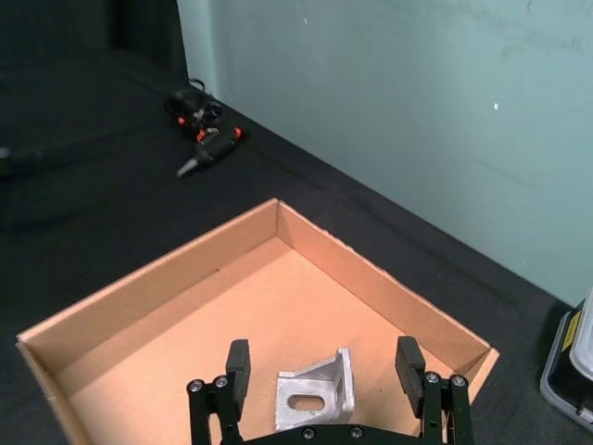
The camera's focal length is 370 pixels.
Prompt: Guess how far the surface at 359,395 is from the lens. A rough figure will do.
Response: 23 cm

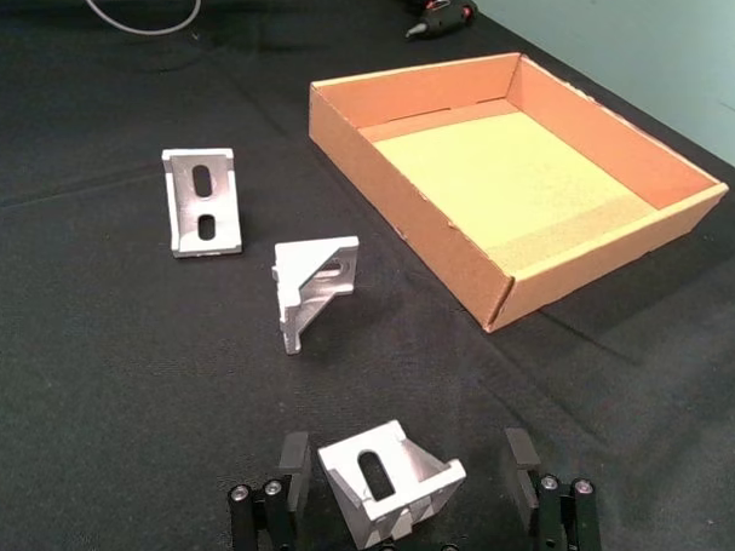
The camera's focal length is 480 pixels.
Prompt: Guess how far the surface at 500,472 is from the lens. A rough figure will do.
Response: 20 cm

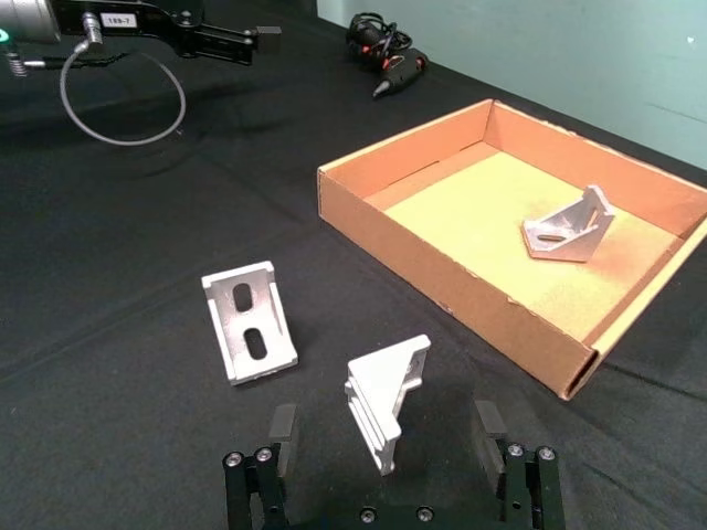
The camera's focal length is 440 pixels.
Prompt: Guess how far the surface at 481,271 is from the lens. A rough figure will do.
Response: 28 cm

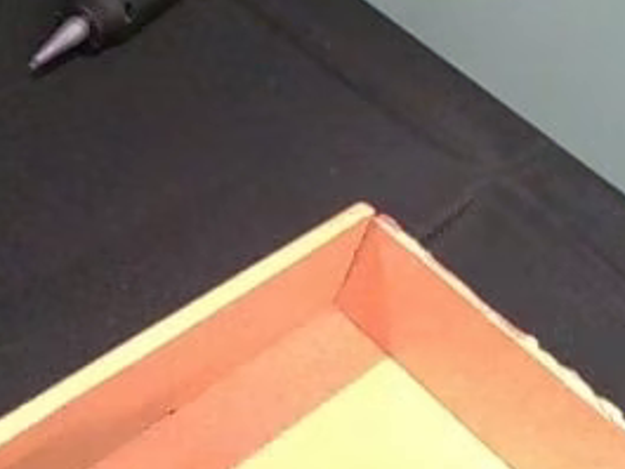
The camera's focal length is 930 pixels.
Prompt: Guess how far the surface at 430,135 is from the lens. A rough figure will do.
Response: 35 cm

